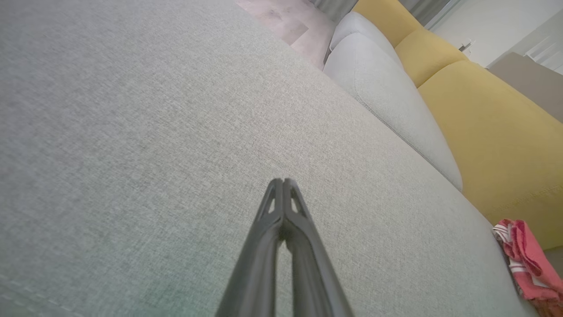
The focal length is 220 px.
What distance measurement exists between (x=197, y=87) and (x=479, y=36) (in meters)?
2.57

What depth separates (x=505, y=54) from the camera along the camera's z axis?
1382 millimetres

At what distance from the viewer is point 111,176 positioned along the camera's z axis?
4.93 inches

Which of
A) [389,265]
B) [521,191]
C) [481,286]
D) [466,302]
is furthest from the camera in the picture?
[521,191]

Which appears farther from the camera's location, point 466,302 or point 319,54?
point 319,54

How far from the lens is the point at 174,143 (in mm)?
153

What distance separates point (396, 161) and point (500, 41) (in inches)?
81.57

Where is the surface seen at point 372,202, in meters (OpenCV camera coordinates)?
(0.100, 0.038, 0.237)

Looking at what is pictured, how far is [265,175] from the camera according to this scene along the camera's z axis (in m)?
0.18

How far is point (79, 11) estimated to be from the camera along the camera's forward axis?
0.17 metres

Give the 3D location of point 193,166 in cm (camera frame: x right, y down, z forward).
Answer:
(-6.3, -0.1, 15.3)

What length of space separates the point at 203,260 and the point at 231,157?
0.08 m

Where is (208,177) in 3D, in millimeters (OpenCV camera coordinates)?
(-53, 7, 155)

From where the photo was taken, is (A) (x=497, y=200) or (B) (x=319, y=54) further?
(B) (x=319, y=54)

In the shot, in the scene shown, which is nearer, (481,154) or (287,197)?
(287,197)

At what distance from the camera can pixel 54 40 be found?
14.4cm

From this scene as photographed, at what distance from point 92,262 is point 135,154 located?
6.5 cm

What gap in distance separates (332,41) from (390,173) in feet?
6.08

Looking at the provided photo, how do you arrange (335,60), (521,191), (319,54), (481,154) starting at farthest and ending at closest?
(319,54) → (335,60) → (481,154) → (521,191)

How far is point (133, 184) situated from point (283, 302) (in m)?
0.12

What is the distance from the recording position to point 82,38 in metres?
0.16

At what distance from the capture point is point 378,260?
19.9 cm

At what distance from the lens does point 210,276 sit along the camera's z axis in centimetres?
12.9
